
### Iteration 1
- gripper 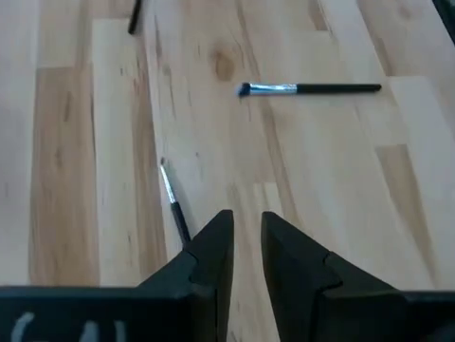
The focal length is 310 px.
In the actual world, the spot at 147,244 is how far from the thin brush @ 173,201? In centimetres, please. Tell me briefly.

Straight line: 3.4 cm.


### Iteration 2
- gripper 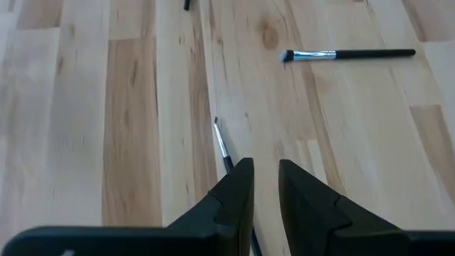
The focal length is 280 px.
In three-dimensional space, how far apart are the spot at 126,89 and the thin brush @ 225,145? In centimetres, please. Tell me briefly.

~10.0 cm

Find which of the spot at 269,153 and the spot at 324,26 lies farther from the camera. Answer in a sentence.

It's the spot at 324,26.

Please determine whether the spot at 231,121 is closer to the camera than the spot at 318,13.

yes

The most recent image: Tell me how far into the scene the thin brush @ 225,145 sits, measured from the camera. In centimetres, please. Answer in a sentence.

It's about 22.5 cm away.

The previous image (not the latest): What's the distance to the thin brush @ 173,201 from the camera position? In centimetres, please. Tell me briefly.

Estimated at 21.8 cm.

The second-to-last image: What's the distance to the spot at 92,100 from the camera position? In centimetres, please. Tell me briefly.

Estimated at 24.0 cm.

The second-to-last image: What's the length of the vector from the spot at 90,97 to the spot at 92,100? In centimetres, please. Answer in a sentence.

It comes to 0.3 cm.

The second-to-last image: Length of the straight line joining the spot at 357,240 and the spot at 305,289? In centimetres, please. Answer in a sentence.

I'd say 18.4 cm.

